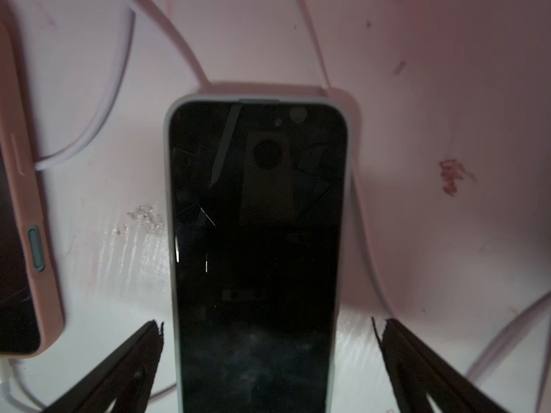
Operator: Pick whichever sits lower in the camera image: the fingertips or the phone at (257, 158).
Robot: the fingertips
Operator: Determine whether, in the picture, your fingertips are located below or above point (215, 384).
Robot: above
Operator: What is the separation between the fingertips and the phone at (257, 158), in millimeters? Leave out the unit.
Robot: 68
